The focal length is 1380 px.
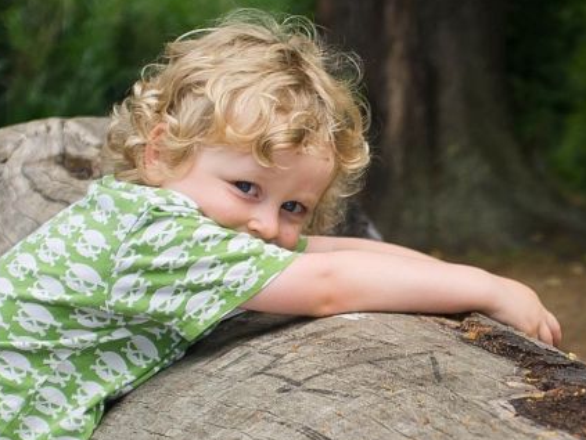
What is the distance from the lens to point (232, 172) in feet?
7.89

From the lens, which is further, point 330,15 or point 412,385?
point 330,15

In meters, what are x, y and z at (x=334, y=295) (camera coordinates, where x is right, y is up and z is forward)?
(0.07, -0.13, 2.29)

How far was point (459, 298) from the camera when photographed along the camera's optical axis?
237 cm

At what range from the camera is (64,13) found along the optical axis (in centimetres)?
1298

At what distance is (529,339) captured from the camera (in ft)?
7.39

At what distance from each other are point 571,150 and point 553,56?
2.52 m

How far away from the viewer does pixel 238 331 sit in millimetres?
2381

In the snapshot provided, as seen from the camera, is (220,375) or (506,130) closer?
(220,375)

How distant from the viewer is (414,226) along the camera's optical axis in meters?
7.31

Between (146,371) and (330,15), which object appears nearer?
(146,371)

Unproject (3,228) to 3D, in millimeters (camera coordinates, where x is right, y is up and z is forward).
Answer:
(-669, -21, 3192)

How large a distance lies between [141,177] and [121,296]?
0.34m

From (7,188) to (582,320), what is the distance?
130 inches

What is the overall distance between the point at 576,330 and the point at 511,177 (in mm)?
1857

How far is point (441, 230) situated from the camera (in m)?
7.29

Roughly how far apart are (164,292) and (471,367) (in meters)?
0.54

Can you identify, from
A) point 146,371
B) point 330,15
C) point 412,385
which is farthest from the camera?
point 330,15

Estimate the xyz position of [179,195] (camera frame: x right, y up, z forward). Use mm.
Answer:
(-194, 41, 2368)

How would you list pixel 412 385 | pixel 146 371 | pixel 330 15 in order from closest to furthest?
pixel 412 385 < pixel 146 371 < pixel 330 15

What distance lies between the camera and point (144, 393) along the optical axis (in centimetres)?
233

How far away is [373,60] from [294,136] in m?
5.20

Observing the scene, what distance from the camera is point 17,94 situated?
10.9 meters
